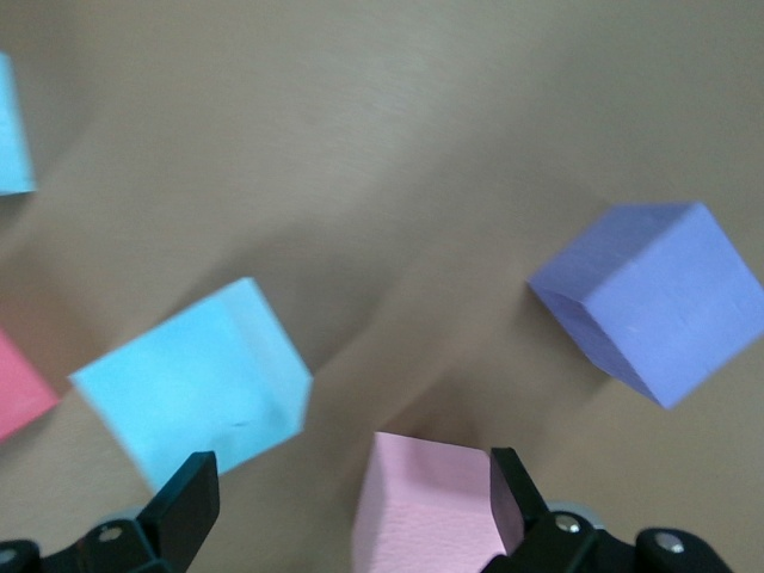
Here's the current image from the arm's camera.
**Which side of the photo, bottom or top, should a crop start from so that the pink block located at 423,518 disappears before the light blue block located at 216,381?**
bottom

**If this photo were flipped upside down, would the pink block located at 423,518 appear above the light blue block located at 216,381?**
yes

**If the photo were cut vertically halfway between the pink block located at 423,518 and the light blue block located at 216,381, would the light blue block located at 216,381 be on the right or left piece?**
left

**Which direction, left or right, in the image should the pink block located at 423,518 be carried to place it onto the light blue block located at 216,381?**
left

